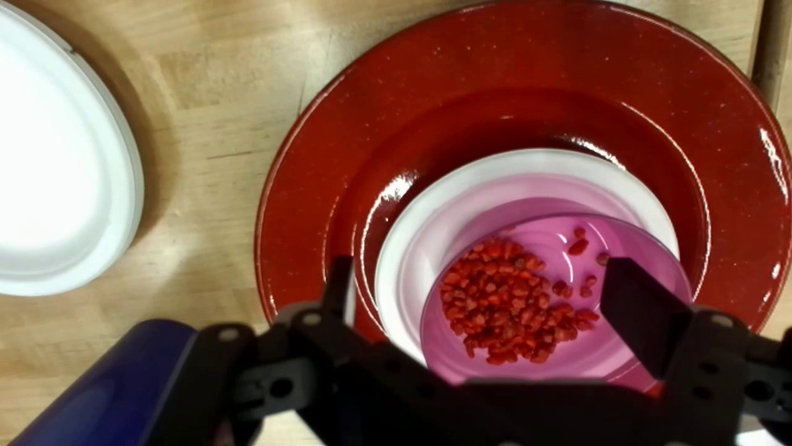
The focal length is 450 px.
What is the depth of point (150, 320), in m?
0.275
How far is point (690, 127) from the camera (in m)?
0.202
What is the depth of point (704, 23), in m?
0.199
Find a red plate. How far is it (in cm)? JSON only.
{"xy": [526, 50], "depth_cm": 19.1}
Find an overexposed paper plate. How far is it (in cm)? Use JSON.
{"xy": [43, 154], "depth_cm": 22.7}
